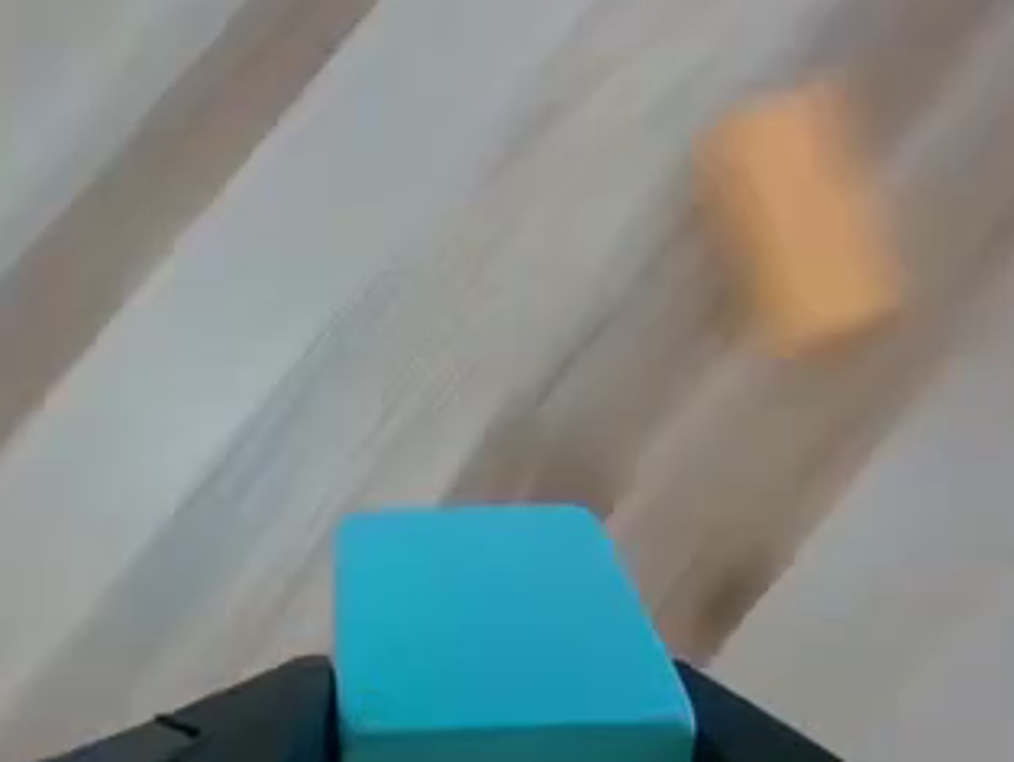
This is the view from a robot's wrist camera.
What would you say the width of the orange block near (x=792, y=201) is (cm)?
4.4 centimetres.
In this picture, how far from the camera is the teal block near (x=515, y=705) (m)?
0.089 metres.
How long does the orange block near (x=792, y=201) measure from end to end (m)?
0.063 metres.
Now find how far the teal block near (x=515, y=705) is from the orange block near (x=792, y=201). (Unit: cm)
22.7 centimetres.
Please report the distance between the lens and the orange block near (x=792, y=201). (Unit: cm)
27.0 centimetres.
